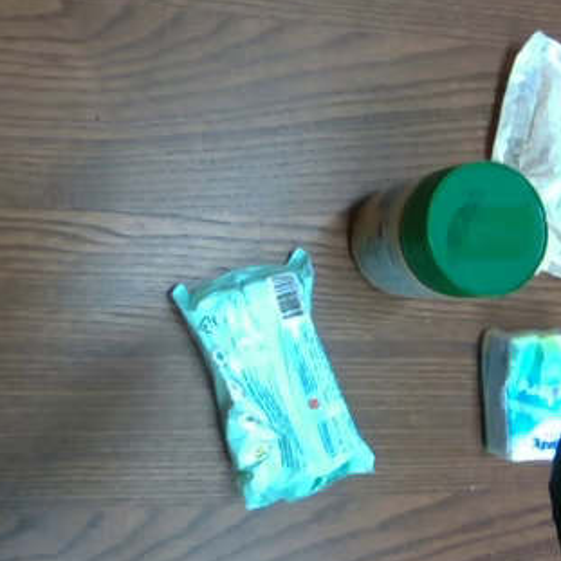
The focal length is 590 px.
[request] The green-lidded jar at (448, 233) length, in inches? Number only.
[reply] 3.8
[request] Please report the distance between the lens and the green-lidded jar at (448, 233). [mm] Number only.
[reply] 274
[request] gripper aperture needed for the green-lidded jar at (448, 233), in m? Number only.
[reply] 0.061
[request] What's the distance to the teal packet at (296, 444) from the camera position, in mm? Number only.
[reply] 309
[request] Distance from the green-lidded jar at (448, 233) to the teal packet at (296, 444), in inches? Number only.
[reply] 5.3
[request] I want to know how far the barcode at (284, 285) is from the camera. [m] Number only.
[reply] 0.321
